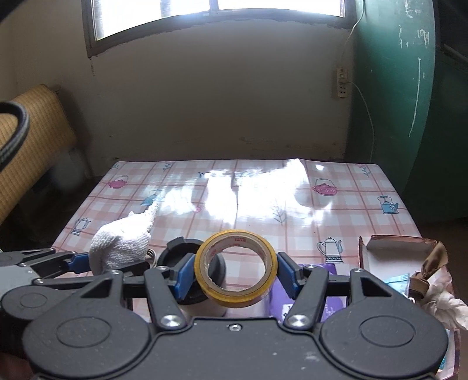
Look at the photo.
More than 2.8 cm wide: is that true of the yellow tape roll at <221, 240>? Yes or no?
yes
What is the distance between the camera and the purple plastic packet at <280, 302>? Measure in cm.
Its depth is about 23.3 cm.
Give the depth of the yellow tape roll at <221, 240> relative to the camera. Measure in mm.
The depth is 142 mm.
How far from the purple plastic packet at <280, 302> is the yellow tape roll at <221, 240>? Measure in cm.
Around 14.3 cm.
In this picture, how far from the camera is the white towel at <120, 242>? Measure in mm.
Approximately 162 mm.
